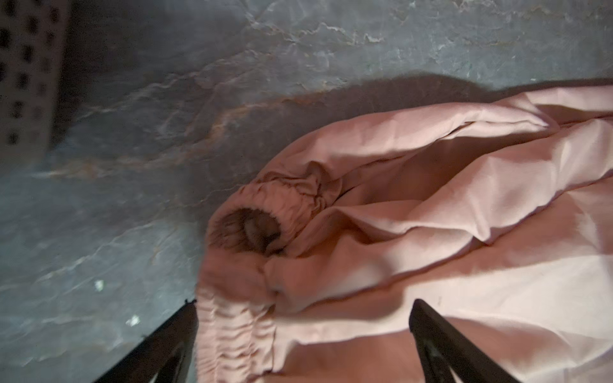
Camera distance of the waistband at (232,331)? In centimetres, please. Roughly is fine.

That's 11 centimeters.

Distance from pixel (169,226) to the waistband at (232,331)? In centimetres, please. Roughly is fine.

7 centimeters or so.

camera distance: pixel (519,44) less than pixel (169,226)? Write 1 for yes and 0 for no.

0

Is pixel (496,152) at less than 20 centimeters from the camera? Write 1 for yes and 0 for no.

1

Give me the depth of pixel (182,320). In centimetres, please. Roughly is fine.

Roughly 8 centimeters from the viewpoint.

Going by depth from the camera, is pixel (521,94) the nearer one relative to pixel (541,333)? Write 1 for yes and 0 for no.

0

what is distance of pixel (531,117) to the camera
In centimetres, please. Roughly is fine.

Approximately 16 centimeters.

